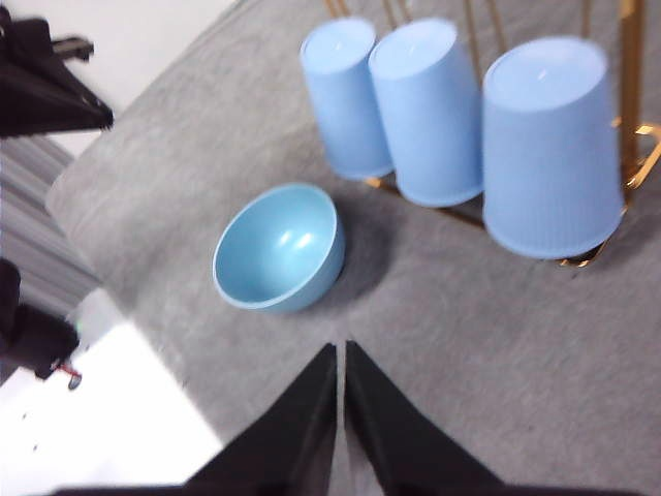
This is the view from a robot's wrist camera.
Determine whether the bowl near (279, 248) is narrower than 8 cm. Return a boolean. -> False
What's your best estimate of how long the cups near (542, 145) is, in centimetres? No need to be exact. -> Approx. 13 cm.
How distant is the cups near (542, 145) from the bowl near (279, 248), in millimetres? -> Approx. 260 mm.
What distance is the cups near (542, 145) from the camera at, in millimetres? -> Approx. 236 mm.
